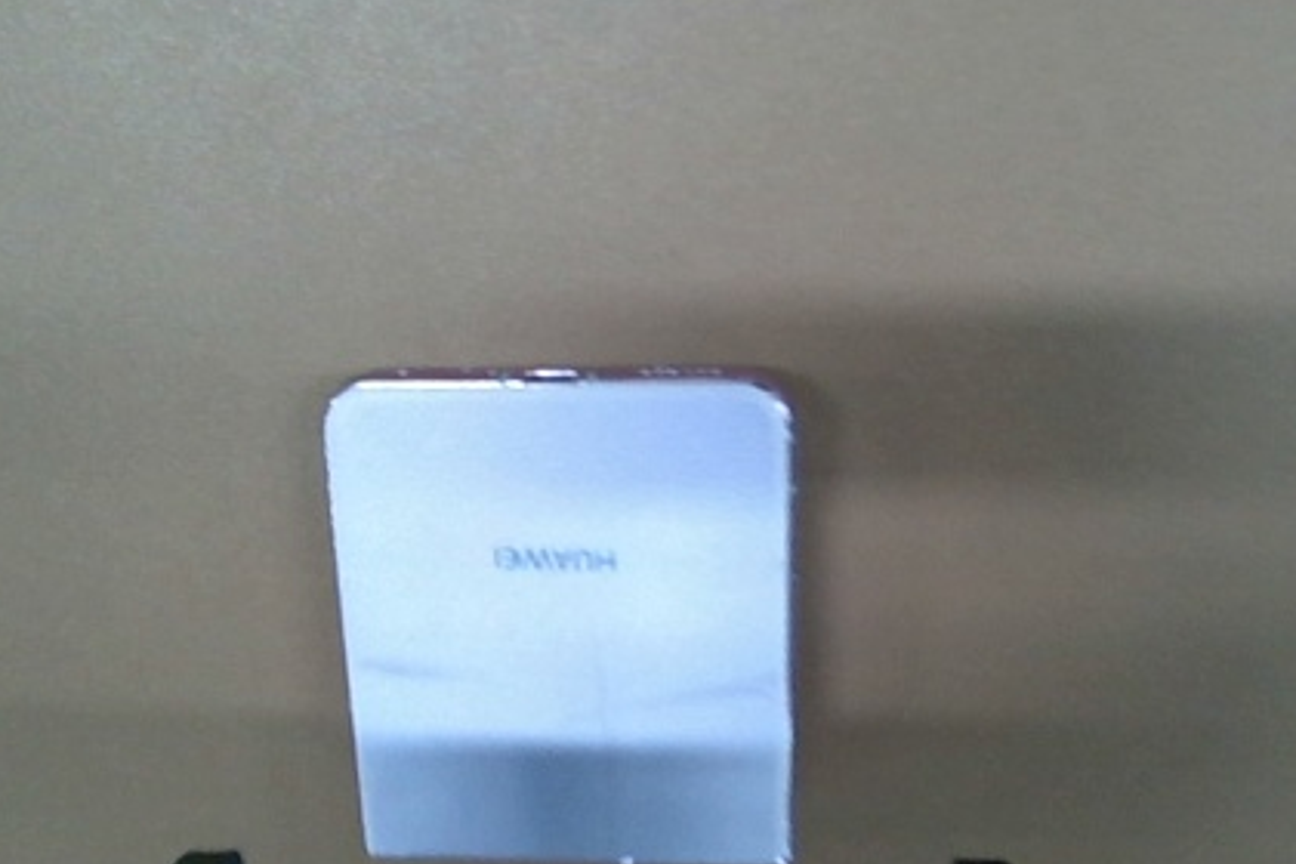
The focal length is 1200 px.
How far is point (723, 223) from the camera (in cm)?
19.1
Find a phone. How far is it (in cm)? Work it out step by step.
Position in the image: (563, 541)
Edge pixels: (344, 617), (791, 617)
Apparent size = 791 - 344 = 447 px
True size ≈ 7.1 cm
Depth = focal length * true size / apparent size = 1200 * 7.1 / 447 = 19.1 cm
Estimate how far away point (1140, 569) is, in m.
0.202
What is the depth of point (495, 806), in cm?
19.8
